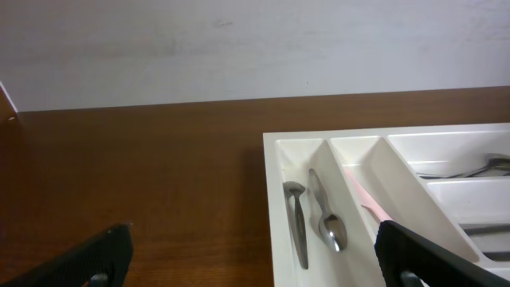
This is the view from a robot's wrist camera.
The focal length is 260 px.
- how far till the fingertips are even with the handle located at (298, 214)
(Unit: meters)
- about 0.172 m
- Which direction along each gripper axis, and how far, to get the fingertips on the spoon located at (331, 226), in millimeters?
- right 85 mm, down 136 mm and forward 146 mm
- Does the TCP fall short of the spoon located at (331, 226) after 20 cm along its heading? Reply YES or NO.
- NO
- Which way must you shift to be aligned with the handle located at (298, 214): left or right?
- right
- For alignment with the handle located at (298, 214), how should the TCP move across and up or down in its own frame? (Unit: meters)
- right 0.051 m and down 0.140 m
